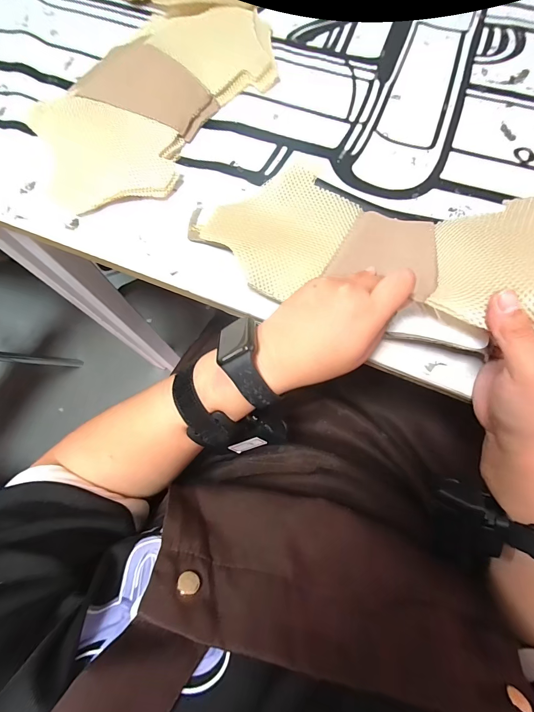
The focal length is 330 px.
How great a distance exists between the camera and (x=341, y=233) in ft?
0.98

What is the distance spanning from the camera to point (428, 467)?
37.0cm

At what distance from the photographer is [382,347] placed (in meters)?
0.28

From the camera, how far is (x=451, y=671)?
180 millimetres

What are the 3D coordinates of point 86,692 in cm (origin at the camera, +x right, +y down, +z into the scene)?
(-7.3, 13.6, 13.3)

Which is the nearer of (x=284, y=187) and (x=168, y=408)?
(x=168, y=408)

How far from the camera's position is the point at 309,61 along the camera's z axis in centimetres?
39.6

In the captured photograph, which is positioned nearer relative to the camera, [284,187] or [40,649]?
[40,649]

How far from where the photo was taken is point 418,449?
1.292ft

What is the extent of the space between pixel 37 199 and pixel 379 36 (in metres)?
0.45

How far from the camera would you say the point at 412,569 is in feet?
0.75

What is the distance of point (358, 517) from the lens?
239mm

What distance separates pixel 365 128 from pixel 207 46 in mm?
215

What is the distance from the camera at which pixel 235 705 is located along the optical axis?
0.501ft

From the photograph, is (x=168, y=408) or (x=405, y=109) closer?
(x=168, y=408)

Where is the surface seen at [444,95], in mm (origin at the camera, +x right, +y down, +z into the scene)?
(203, -298, 376)

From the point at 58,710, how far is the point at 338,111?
1.656 feet

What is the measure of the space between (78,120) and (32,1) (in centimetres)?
29.8

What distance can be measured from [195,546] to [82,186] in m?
0.35

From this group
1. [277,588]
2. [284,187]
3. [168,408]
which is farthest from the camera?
[284,187]

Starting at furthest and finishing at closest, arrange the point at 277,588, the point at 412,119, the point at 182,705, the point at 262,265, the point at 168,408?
the point at 412,119
the point at 262,265
the point at 168,408
the point at 277,588
the point at 182,705

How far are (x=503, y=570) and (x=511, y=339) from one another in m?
0.19

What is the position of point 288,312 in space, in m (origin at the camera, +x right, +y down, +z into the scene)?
(0.015, -0.031, 0.238)
